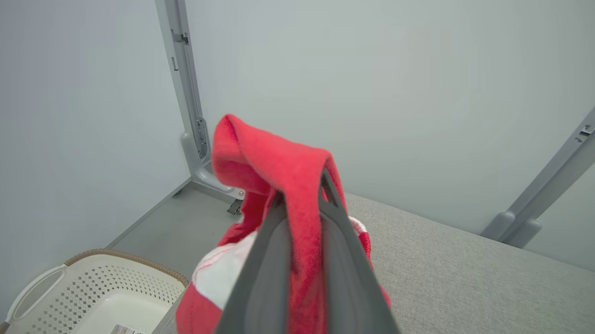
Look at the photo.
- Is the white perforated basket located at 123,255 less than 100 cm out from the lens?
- yes
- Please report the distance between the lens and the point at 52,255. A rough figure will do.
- Maybe 46 cm.
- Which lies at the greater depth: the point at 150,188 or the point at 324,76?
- The point at 150,188 is further away.
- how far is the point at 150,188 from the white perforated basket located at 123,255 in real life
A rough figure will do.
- That's roughly 22 cm.
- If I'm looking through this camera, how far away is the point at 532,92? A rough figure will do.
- About 43 cm from the camera.
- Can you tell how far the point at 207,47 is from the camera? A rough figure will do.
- Around 66 cm.
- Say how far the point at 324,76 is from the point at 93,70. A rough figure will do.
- approx 49 cm
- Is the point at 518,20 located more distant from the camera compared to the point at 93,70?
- no
